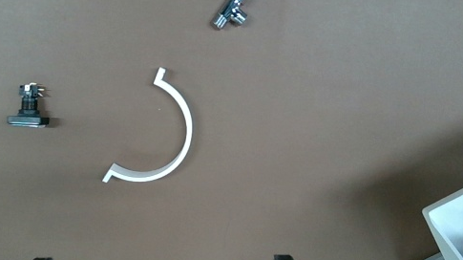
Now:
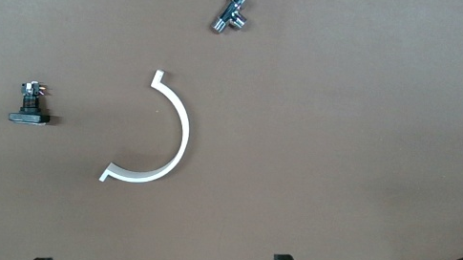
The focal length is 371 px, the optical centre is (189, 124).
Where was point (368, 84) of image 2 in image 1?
[365, 76]
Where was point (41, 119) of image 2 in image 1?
[41, 122]
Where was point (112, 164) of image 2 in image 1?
[114, 165]
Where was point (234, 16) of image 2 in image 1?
[235, 12]
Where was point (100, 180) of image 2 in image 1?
[104, 181]
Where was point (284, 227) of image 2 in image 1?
[288, 219]
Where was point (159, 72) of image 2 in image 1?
[161, 69]
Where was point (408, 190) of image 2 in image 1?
[406, 178]
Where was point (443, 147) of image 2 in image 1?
[438, 134]
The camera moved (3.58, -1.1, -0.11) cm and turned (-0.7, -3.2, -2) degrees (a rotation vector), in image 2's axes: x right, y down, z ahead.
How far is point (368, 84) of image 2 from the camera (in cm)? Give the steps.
In image 1: (365, 76)
Lens distortion: small
Corrected for the turn = (365, 76) rotated by (0.7, 3.2, 2) degrees = (393, 77)
Disparity in x = 393 - 368 = 25 px
Pixels from centre = 393 - 189 = 204 px
Depth = (focal length · move right - pixels from centre · move ahead) / disparity = (371 · 3.58 - 204 · (-0.11)) / 25 = (1328.18 - (-22.44)) / 25 = 1350.62 / 25 = 54.0 cm
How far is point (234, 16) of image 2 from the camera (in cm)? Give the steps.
In image 1: (235, 12)
Lens distortion: small
Corrected for the turn = (235, 12) rotated by (0.7, 3.2, 2) degrees = (260, 8)
Disparity in x = 260 - 234 = 26 px
Pixels from centre = 260 - 189 = 71 px
Depth = (focal length · move right - pixels from centre · move ahead) / disparity = (371 · 3.58 - 71 · (-0.11)) / 26 = (1328.18 - (-7.81)) / 26 = 1335.99 / 26 = 51.4 cm
